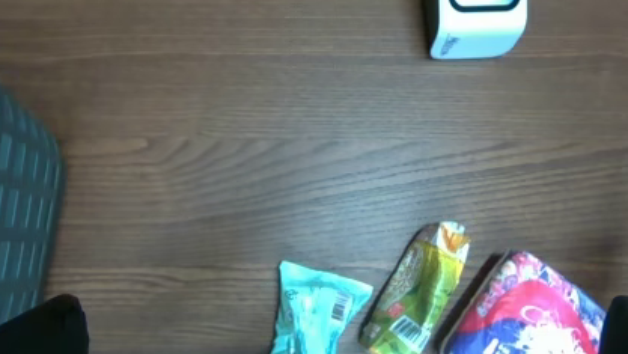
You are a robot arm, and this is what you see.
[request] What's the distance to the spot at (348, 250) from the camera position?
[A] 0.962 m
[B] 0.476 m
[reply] B
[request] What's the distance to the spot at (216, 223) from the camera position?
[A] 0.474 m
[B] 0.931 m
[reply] A
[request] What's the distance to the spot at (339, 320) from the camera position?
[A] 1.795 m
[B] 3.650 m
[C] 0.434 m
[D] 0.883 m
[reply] C
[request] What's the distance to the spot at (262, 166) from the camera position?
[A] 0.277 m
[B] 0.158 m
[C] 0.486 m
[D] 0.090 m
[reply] C
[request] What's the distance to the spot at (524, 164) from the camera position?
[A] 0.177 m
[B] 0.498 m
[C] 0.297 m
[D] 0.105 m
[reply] B
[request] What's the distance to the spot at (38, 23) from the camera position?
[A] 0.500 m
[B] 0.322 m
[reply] A
